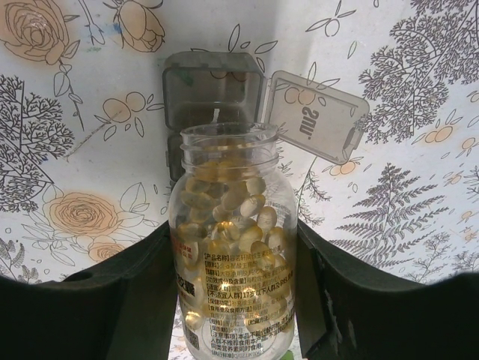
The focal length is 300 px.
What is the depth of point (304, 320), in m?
0.107
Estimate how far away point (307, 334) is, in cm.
10.2
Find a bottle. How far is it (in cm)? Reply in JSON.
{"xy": [233, 217], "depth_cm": 9.7}
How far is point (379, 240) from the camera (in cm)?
24.8
